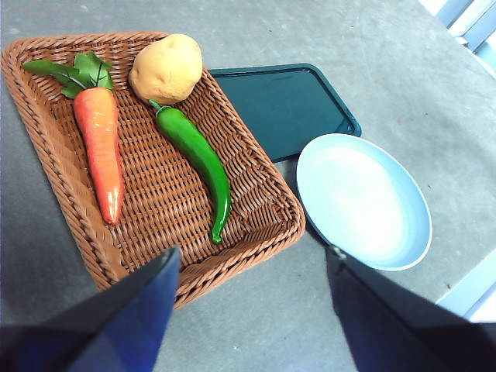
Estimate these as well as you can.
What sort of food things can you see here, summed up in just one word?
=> Produce
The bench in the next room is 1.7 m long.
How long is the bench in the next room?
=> The bench in the next room is 1.7 m long.
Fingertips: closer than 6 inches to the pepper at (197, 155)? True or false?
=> False.
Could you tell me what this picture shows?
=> A woven basket holding a carrot, a chilli pepper and a round yellowish item sits beside a dark flat tray and a pale round dish.
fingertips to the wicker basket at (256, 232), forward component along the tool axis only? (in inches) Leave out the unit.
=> 8.1
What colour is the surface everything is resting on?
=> Mostly grey
